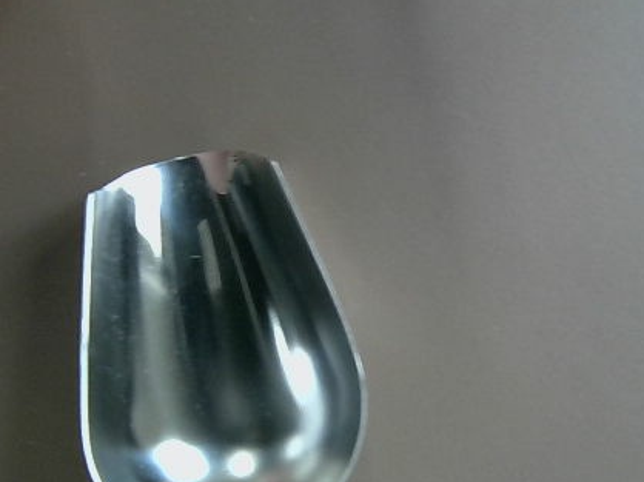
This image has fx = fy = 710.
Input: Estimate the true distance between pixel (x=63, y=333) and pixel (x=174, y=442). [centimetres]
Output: 6.7 centimetres
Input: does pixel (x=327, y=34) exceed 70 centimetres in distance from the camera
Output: No
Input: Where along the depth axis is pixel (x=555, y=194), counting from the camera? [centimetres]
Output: 28.9 centimetres
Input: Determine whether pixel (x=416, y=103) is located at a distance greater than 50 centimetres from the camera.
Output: No
